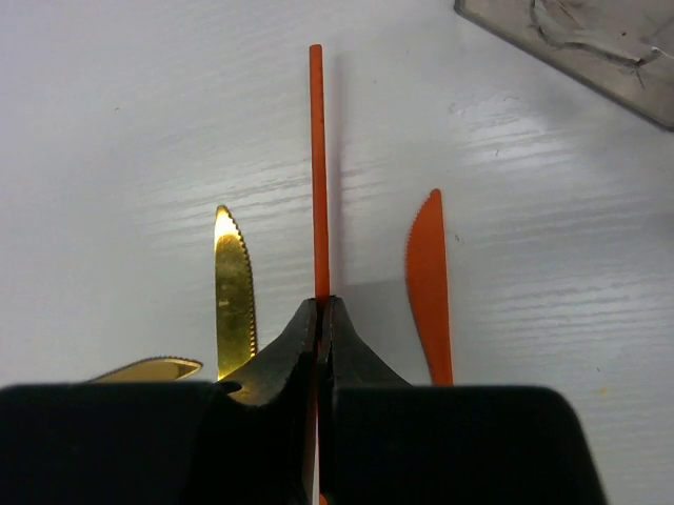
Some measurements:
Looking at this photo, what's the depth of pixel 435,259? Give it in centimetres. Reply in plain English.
About 14.8 cm.
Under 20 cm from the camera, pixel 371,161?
yes
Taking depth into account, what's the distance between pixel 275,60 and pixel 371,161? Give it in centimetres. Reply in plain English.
5.0 cm or so.
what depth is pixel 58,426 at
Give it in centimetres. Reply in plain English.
Pixel 58,426 sits about 3.2 cm away.
